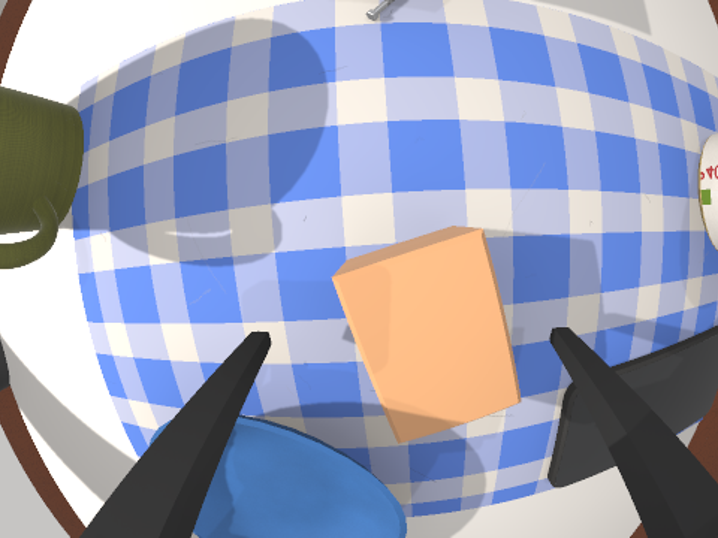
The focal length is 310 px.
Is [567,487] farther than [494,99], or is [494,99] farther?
[567,487]

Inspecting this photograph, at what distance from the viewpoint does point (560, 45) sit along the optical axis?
9.1 cm

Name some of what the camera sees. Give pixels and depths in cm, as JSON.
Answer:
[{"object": "phone", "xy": [661, 383], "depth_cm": 10.3}, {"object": "block", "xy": [431, 331], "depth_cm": 7.6}, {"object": "bowl", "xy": [293, 489], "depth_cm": 12.8}, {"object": "bolt", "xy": [379, 9], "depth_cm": 9.3}]

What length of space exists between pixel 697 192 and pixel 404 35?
0.564ft

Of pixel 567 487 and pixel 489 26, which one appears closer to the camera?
pixel 489 26

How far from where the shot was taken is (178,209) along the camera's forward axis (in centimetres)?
11.4

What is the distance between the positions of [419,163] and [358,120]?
0.03 meters

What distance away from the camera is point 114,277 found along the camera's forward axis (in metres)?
0.12

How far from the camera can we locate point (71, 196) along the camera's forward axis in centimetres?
11.5

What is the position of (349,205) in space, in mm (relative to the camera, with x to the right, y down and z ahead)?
(-4, -22, 110)

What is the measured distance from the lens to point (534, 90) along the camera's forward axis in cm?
9.7

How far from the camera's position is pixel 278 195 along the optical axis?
111 mm

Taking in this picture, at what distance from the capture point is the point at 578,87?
9.4 cm

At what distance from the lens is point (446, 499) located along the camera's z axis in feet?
0.42

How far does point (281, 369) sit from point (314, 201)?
2.67 inches

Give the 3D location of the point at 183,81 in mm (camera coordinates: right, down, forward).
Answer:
(-79, -80, 106)

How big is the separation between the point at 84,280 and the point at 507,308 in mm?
206
